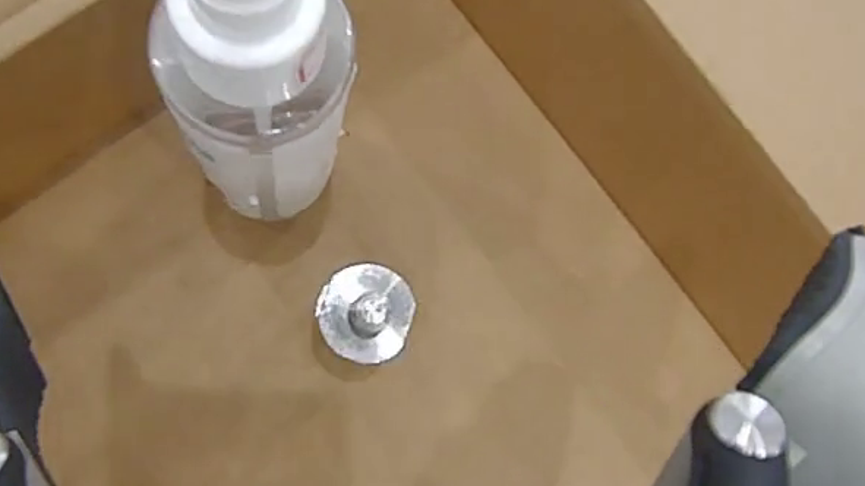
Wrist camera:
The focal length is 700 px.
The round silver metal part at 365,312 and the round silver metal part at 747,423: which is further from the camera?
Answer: the round silver metal part at 365,312
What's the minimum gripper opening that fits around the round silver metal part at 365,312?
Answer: 3.1 centimeters
